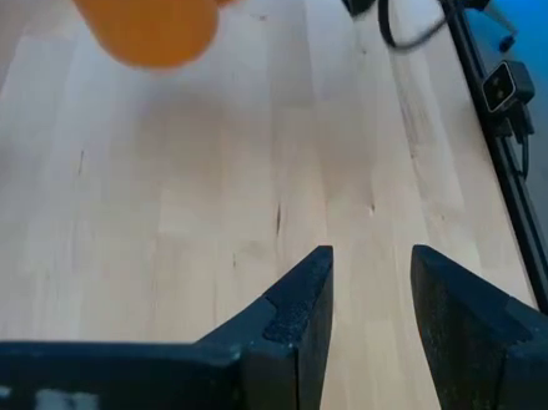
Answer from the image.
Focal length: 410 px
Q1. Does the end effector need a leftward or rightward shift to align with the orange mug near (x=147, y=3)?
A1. left

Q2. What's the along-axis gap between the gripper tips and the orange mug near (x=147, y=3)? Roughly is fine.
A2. 7 inches

